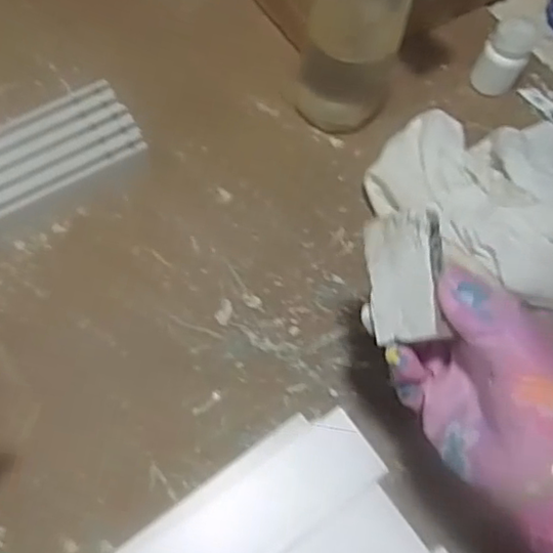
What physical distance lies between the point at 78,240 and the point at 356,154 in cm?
24.9

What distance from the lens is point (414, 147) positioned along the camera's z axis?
520 millimetres

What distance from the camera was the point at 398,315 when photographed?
0.343 meters

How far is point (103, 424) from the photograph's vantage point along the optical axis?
43.6 centimetres

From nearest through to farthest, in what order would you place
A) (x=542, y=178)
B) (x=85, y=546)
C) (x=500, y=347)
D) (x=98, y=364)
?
(x=500, y=347) → (x=85, y=546) → (x=98, y=364) → (x=542, y=178)

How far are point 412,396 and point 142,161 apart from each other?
0.297m

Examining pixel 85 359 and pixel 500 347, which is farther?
pixel 85 359

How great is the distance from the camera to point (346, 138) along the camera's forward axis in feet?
1.822

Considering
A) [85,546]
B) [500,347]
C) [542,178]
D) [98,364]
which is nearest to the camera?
[500,347]

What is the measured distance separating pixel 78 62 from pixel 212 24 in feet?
0.439

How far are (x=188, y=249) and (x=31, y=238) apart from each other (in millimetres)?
130

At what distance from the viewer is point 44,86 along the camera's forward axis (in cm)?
56.0

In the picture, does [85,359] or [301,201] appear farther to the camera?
[301,201]

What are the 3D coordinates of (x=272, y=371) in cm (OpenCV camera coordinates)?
(-0.4, 7.1, 46.6)

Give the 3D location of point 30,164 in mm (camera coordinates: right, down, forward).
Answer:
(-196, -89, 474)

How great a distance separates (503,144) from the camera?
0.537 metres

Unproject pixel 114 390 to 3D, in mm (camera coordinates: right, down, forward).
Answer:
(-120, 84, 446)

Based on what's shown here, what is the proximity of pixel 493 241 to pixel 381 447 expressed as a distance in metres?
0.178

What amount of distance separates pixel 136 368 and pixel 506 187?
31.8 centimetres

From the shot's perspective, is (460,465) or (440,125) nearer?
(460,465)

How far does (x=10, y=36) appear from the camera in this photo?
0.568 m

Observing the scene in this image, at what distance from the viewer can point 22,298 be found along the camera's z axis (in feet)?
1.541

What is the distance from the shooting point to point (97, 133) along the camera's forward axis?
0.491m
